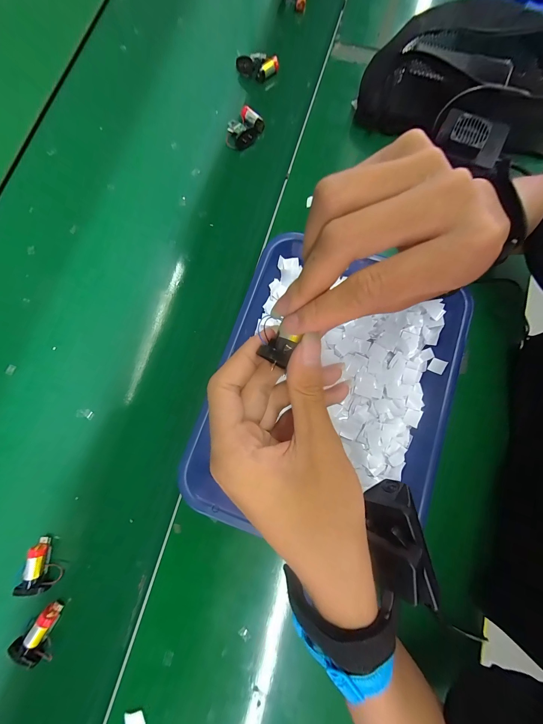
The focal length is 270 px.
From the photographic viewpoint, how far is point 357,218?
10.5 centimetres

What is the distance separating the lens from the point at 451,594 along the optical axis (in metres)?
0.293

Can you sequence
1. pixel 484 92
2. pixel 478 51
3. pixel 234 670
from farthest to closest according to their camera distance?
pixel 478 51
pixel 484 92
pixel 234 670

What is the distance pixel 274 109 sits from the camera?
0.419 meters

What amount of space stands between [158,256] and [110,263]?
71mm

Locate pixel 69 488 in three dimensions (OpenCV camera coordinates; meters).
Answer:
(-0.283, 0.177, 0.373)

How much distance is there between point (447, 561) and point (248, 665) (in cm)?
24.7

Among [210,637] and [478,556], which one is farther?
[478,556]

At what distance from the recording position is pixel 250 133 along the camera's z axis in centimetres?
38.9

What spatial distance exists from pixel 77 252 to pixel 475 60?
0.613 metres

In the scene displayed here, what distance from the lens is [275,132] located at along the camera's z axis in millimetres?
416

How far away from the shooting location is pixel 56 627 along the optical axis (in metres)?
0.286

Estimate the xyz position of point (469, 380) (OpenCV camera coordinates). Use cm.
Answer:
(28.8, 2.7, 38.5)

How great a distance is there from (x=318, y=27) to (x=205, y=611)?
2.876ft

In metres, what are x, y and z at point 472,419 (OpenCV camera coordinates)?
(0.288, 0.082, 0.382)

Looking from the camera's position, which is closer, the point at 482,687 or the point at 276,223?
the point at 482,687

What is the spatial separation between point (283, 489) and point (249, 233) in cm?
37.4

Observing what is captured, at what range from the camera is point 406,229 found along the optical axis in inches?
4.17

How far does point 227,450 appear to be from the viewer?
12.4 centimetres

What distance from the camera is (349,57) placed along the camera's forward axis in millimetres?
429

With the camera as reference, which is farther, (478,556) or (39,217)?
(39,217)

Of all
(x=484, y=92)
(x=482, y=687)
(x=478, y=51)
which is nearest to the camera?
(x=482, y=687)

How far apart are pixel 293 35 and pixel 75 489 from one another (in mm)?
819
